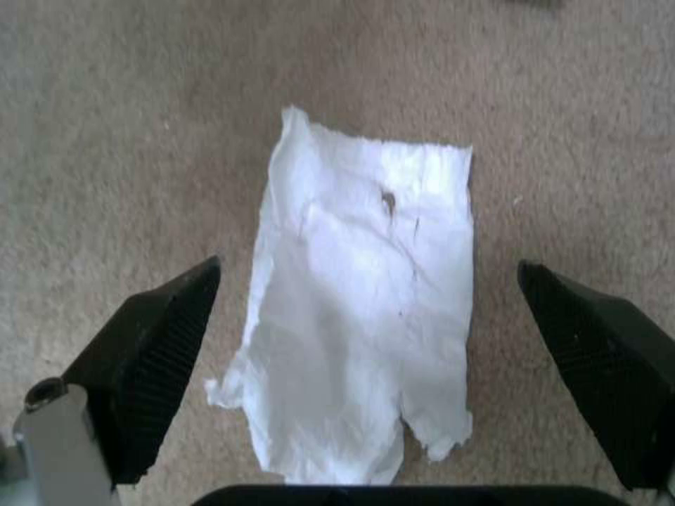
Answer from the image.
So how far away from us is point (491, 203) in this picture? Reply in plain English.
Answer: In camera coordinates, point (491, 203) has a depth of 160 mm.
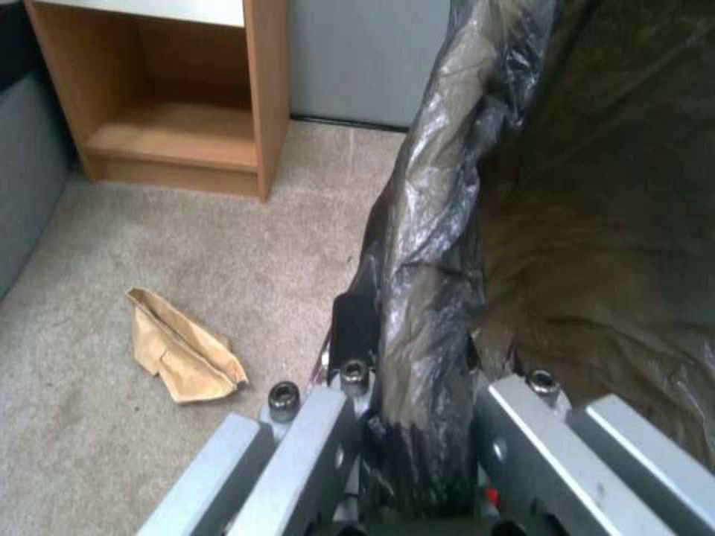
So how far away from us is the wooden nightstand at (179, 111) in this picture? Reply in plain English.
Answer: In camera coordinates, the wooden nightstand at (179, 111) has a depth of 896 mm.
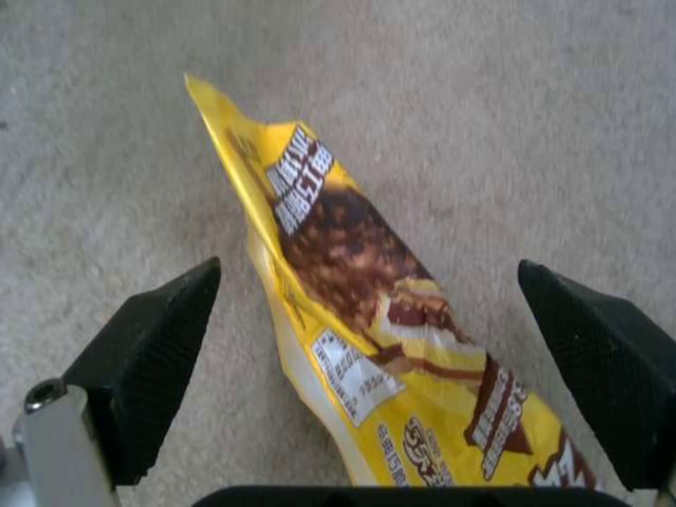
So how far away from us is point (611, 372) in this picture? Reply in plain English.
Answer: In camera coordinates, point (611, 372) has a depth of 81 mm.
